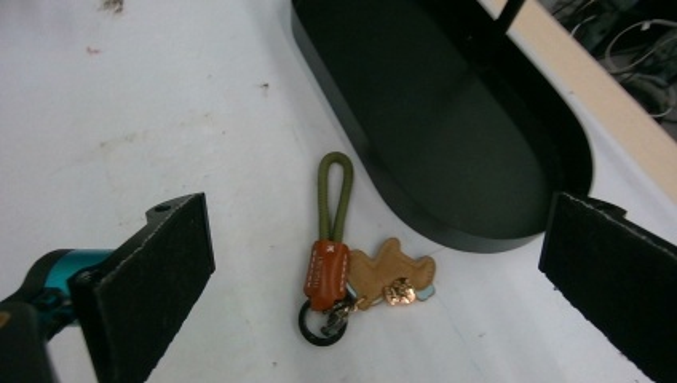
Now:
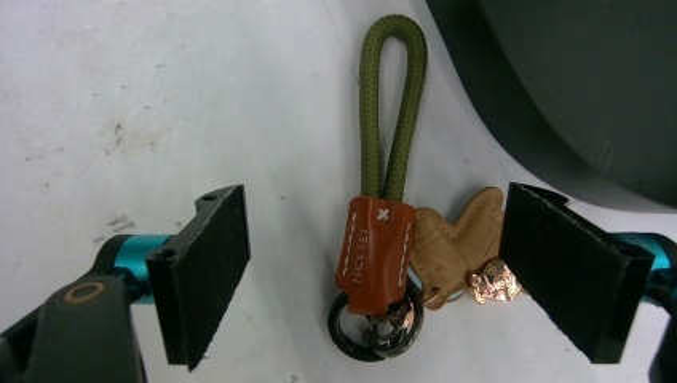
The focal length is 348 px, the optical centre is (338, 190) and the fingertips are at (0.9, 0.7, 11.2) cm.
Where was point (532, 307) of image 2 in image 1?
[428, 312]
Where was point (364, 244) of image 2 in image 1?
[319, 265]
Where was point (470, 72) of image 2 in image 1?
[376, 178]
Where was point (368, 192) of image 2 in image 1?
[322, 238]
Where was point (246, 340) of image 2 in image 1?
[244, 337]
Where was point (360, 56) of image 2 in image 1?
[317, 171]
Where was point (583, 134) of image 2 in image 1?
[443, 211]
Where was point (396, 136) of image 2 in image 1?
[338, 209]
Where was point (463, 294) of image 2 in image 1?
[382, 301]
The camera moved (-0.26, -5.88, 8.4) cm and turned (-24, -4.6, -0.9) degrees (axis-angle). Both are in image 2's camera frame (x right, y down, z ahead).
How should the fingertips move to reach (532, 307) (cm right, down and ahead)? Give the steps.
In image 1: (428, 312)
Lens distortion: small
Corrected for the turn = (428, 312) rotated by (24, 4.6, 0.9) degrees = (452, 164)
Disparity in y = 164 − 307 = -143 px
Pixels from centre = 164 − 190 = -26 px
Depth = (focal length × move down − pixels from centre × move ahead) / disparity = (348 × (-5.88) − (-26) × 8.4) / (-143) = (-2046.24 − (-218.4)) / (-143) = -1827.84 / (-143) = 12.8 cm
Right of the camera = (x − centre x) × depth / focal length = (532 − 338) × 12.8 / 348 = 7.1 cm
Down from the camera = (y − centre y) × depth / focal length = (307 − 190) × 12.8 / 348 = 4.3 cm
From the fingertips = (right, down, depth) − fingertips = (7.1, 4.3, 12.8) − (0.9, 0.7, 11.2) = (6.2, 3.6, 1.6) cm
Would the fingertips close on that exact spot? no
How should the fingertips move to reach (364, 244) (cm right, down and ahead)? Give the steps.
In image 1: (319, 265)
Lens distortion: small
Corrected for the turn = (319, 265) rotated by (24, 4.6, 0.9) degrees = (347, 117)
Disparity in y = 117 − 244 = -127 px
Pixels from centre = 117 − 190 = -73 px
Depth = (focal length × move down − pixels from centre × move ahead) / disparity = (348 × (-5.88) − (-73) × 8.4) / (-127) = (-2046.24 − (-613.2)) / (-127) = -1433.04 / (-127) = 11.3 cm
Right of the camera = (x − centre x) × depth / focal length = (364 − 338) × 11.3 / 348 = 0.8 cm
Down from the camera = (y − centre y) × depth / focal length = (244 − 190) × 11.3 / 348 = 1.8 cm
From the fingertips = (right, down, depth) − fingertips = (0.8, 1.8, 11.3) − (0.9, 0.7, 11.2) = (-0.1, 1.1, 0.1) cm
Would the fingertips close on that exact spot? maybe
